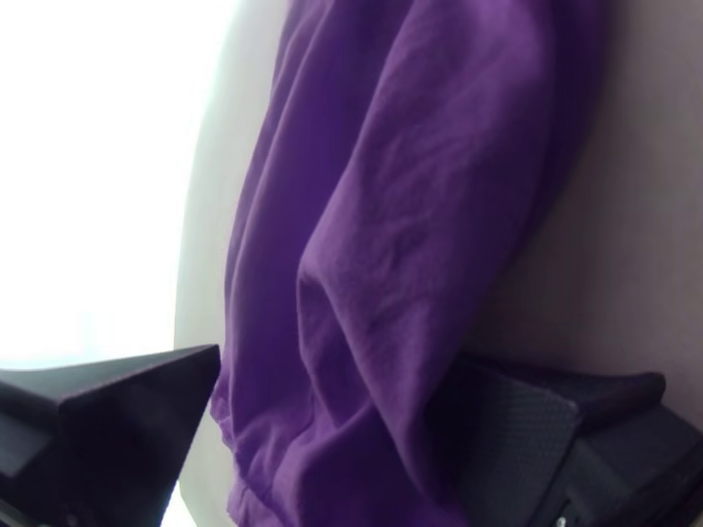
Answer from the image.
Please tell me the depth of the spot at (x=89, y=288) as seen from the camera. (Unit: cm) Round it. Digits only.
39
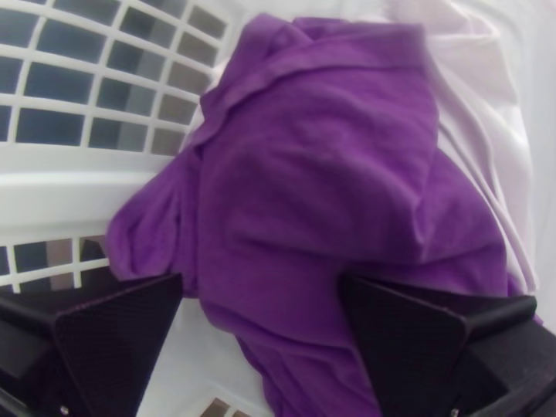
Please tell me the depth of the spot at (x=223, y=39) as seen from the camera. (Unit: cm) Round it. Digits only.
14
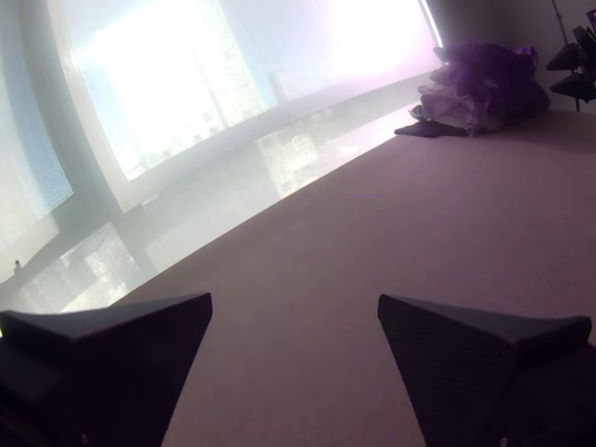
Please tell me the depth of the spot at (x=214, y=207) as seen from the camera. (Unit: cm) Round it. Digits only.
67
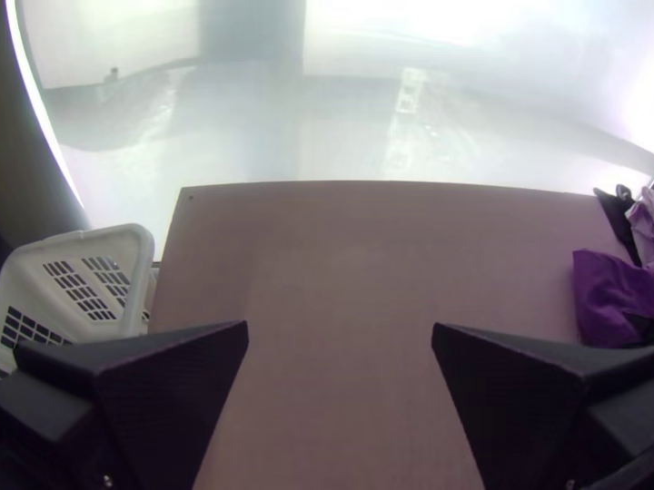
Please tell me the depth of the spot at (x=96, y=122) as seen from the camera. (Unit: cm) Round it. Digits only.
46
